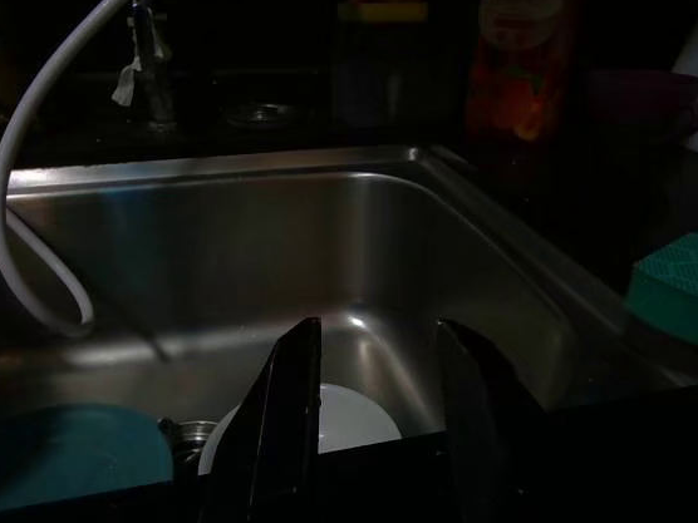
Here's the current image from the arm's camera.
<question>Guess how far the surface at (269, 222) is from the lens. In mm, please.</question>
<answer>Around 500 millimetres.</answer>
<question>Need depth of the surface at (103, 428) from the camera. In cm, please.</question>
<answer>Looks like 43 centimetres.</answer>
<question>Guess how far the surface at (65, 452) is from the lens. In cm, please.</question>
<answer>Roughly 42 centimetres from the viewpoint.</answer>
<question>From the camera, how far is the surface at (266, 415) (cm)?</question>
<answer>8 centimetres, roughly.</answer>
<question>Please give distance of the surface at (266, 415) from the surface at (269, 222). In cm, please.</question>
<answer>~43 centimetres</answer>
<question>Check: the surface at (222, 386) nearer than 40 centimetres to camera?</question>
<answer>no</answer>
